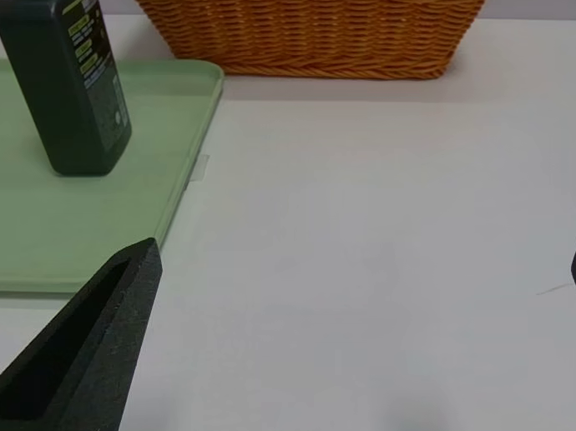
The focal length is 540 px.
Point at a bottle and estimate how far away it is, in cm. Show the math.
Pixel: (68, 84)
Edges: (19, 85), (113, 59)
Size in the image = √((113 - 19)² + (85 - 59)²) = 98 px
True size ≈ 5.5 cm
Distance from the camera = focal length × true size / size in the image = 540 × 5.5 / 98 = 30.3 cm
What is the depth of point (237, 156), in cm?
36.1
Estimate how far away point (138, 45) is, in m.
0.505
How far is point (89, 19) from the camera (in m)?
0.297
